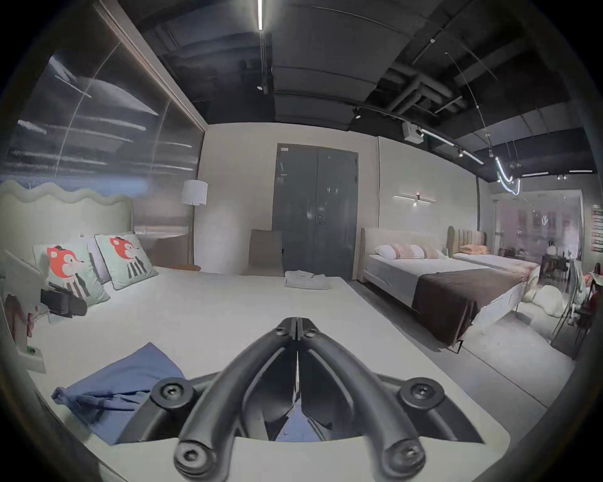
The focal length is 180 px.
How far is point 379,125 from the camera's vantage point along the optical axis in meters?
2.945

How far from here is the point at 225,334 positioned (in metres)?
0.558

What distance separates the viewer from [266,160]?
2768 millimetres

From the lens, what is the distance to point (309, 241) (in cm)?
297.3

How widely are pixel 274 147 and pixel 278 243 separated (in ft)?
5.866

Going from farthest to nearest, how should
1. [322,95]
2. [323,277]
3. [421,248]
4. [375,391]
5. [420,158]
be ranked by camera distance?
[420,158] → [421,248] → [322,95] → [323,277] → [375,391]

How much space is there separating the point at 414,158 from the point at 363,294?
3.028 meters

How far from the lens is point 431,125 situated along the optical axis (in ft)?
9.498

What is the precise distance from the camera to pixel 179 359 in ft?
1.219

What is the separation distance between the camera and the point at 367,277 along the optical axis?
272.9 cm

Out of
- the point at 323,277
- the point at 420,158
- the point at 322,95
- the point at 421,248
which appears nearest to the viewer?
the point at 323,277

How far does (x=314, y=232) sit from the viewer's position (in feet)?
9.748

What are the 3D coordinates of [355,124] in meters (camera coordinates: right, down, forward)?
(1.050, -2.282, 2.887)

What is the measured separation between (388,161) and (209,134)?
3418 mm

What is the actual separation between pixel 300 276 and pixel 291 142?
8.221 feet

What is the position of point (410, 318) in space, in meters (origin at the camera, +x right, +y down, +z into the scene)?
(1.168, 0.826, 1.578)

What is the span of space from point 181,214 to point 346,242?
2750mm

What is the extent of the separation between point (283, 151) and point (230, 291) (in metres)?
2.591

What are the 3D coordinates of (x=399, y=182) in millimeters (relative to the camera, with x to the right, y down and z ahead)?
(1931, -1179, 3045)

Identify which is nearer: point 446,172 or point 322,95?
point 322,95

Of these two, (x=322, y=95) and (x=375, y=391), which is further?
(x=322, y=95)

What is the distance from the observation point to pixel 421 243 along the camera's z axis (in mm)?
2924
